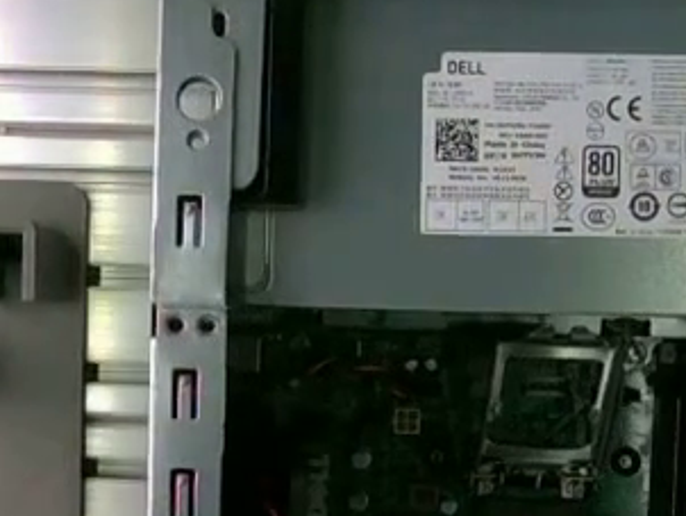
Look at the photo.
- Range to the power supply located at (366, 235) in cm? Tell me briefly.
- The camera is 21.4 cm from the power supply located at (366, 235).
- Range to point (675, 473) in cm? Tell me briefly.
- The camera is 35.6 cm from point (675, 473).
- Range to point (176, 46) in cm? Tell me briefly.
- The camera is 19.9 cm from point (176, 46).
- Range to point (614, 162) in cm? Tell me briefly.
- The camera is 21.9 cm from point (614, 162).
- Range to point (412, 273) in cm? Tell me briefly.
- The camera is 21.4 cm from point (412, 273).
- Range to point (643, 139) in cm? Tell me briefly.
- The camera is 22.0 cm from point (643, 139).
